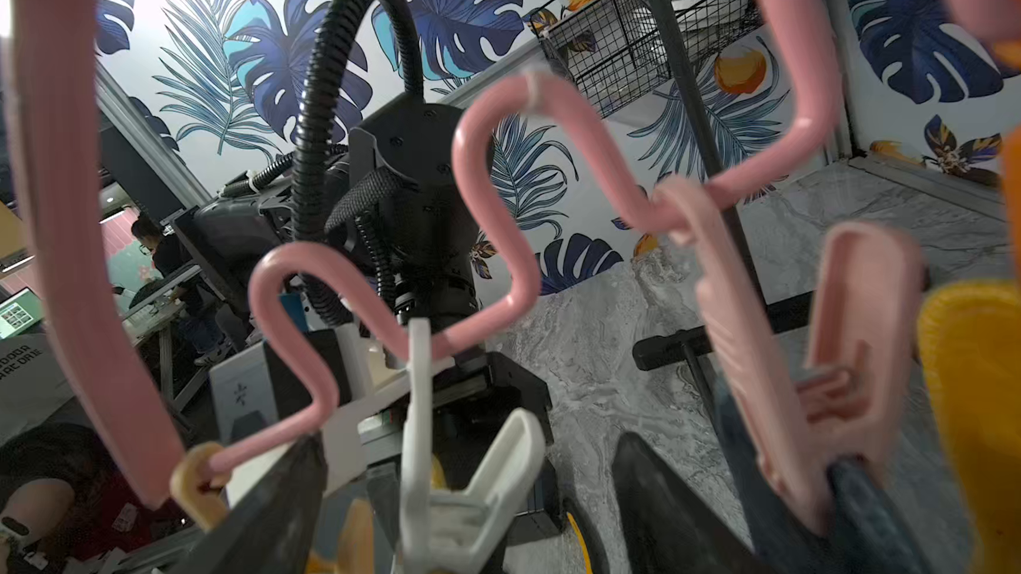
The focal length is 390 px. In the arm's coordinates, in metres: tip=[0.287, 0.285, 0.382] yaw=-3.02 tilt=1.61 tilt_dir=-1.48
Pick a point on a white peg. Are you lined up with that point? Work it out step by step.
White peg: at (454, 497)
Where the gripper would land, going straight down: (483, 472)
Offset right in the image: about -0.008 m
Offset up in the image: about -0.004 m
Image right, in the arm's axes = (cos(yaw), sin(yaw)) = (cos(-3.02), sin(-3.02)) = (-0.993, -0.121)
Image up, in the arm's axes = (-sin(yaw), cos(yaw)) = (0.121, -0.993)
Move = offset right * image right + offset up * image up = -0.008 * (-0.993, -0.121) + (-0.004) * (0.121, -0.993) = (0.007, 0.005) m
Target = tip + move = (0.287, 0.285) + (0.007, 0.005) = (0.294, 0.290) m
Length of the move = sqrt(0.007^2 + 0.005^2) = 0.009 m
Lined up (within 0.02 m)? 0.009 < 0.02, so yes
